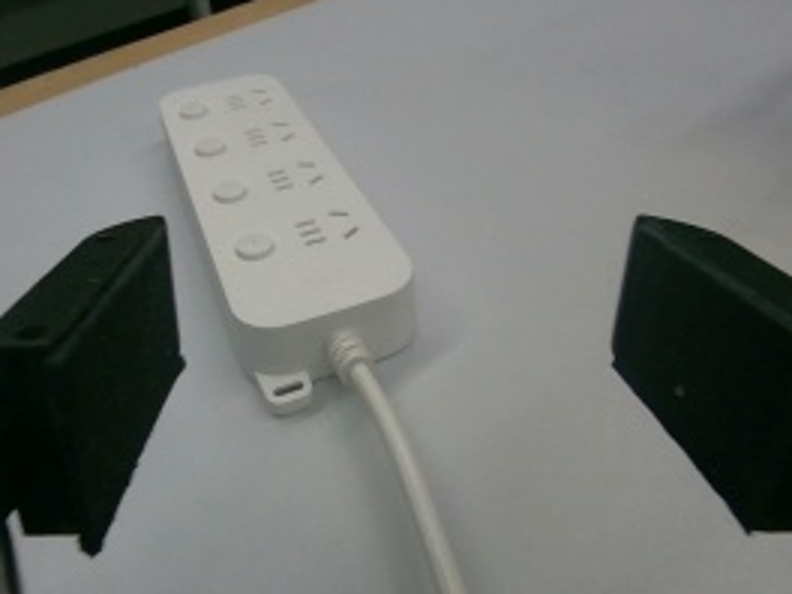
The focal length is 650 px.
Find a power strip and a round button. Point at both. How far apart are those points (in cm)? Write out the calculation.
Power strip: at (313, 265), depth ~ 24.3 cm
Round button: at (256, 247), depth ~ 24.9 cm
Offset in the image plane ~ 2.3 cm
Depth offset = 24.9 - 24.3 = 0.6 cm
Total distance = sqrt(offset in the image plane**2 + depth offset**2) = sqrt(2.3**2 + 0.6**2) = 2.4 cm
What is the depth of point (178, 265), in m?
0.295
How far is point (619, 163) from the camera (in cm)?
33.6
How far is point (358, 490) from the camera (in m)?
0.204
